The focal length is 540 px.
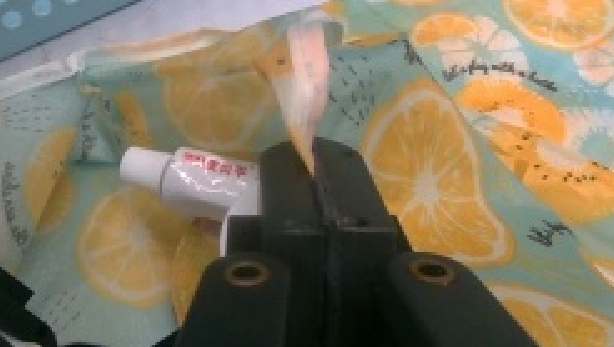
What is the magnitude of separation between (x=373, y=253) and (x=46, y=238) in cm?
16.3

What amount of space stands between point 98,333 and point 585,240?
0.178m

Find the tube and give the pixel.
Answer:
(190, 178)

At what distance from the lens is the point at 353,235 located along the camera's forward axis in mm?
82

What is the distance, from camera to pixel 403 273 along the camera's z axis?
74mm

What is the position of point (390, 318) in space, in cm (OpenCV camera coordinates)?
(1.0, 1.8, 7.1)

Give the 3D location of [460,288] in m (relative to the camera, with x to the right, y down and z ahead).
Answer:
(0.020, 0.015, 0.072)

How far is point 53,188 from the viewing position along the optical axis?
8.28 inches

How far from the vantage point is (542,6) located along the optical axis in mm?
269

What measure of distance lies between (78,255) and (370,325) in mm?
152

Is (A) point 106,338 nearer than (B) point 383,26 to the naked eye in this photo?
Yes

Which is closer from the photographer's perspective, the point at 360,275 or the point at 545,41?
the point at 360,275

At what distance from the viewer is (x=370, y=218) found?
8.6 cm

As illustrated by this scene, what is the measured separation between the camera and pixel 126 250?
0.202 metres

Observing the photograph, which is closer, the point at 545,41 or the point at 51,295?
the point at 51,295

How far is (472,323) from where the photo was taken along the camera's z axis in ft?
0.213

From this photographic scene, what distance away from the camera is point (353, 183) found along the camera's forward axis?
98 mm

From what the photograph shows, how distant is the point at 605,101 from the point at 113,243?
21.2cm
